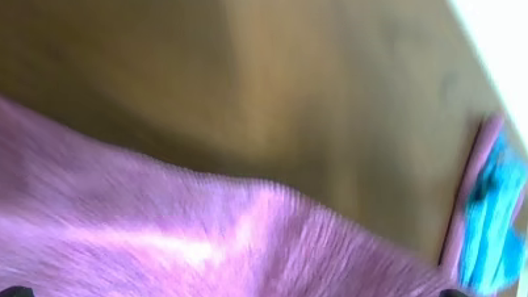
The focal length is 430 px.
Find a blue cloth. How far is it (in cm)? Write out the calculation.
Location: (493, 247)
Opposite edges: (487, 295), (506, 141)
Apparent size = √((506 - 487)² + (295 - 141)²) = 155 px
Actual size ≈ 19.9 cm
Distance = focal length · actual size / apparent size = 430 · 19.9 / 155 = 55.2 cm
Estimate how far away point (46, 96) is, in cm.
15.3
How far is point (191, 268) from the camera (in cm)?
19.8
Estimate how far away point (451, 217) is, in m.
0.48
